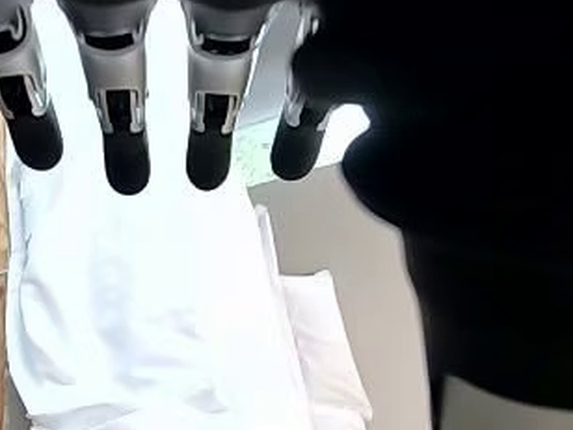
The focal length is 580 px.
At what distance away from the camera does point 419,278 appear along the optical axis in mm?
82

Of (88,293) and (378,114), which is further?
(88,293)

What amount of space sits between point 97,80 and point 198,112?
0.03m

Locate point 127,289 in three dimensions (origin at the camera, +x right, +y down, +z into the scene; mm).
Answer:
(-177, 82, 650)

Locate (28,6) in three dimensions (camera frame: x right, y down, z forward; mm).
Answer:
(-49, -39, 116)

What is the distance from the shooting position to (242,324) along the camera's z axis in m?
0.70

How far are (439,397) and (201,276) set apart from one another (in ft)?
2.00

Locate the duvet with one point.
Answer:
[142, 365]

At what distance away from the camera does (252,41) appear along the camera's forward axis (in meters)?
0.14

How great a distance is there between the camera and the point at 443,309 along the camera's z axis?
8.1 cm

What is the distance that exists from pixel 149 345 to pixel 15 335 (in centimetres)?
15.4

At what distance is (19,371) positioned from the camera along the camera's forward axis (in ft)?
1.94

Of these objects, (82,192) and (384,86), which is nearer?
(384,86)

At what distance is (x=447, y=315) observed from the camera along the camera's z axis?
81 mm

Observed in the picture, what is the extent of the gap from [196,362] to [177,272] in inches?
4.45

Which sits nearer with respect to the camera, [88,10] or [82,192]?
[88,10]

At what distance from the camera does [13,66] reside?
0.434 ft

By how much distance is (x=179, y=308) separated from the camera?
2.126ft
